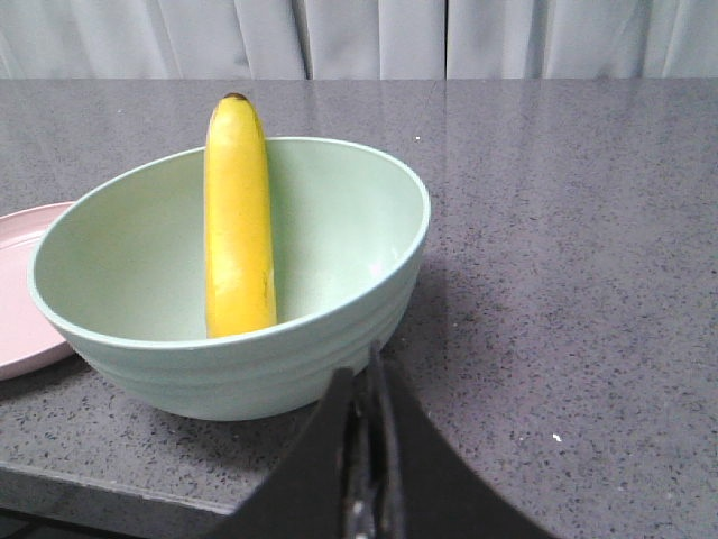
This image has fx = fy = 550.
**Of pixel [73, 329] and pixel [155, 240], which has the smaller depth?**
pixel [73, 329]

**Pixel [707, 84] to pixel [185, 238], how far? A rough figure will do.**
approx. 63 centimeters

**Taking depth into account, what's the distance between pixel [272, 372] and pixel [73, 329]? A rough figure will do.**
approx. 8 centimeters

